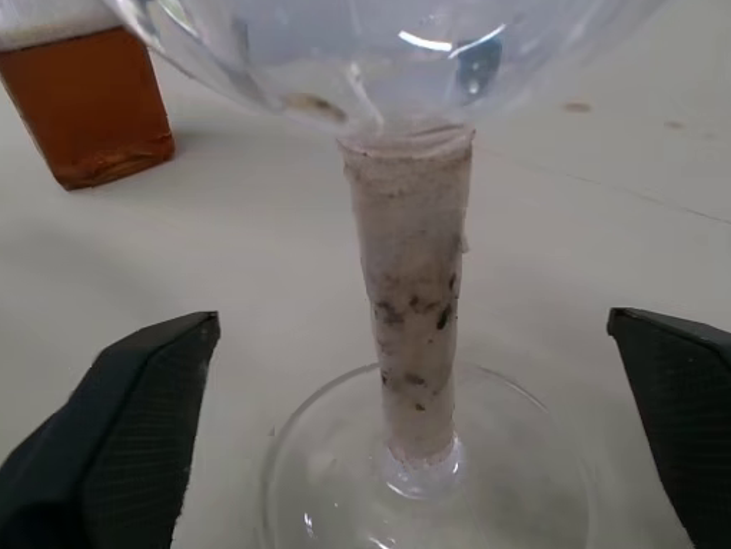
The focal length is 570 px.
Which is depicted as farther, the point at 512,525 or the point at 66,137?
the point at 66,137

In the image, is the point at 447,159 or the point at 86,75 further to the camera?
the point at 86,75

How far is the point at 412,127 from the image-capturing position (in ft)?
0.243

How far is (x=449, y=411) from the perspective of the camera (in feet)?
0.376

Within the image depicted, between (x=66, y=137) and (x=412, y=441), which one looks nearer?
(x=412, y=441)

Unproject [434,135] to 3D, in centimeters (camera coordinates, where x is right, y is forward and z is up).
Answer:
(0.9, 7.5, 1.8)

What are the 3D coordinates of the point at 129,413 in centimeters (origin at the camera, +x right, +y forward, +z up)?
(-2.7, 6.5, -1.6)

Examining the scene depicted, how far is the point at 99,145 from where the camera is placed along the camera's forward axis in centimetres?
27.0

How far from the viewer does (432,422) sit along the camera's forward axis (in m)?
0.113

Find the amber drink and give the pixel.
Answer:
[83, 107]

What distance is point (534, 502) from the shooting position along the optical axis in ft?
0.436

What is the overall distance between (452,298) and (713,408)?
40 mm

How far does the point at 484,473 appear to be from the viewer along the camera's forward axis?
139mm

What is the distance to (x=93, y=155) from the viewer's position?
270 mm

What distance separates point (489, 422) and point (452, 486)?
20mm

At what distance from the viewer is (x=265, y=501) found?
0.456 ft

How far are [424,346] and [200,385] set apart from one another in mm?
37
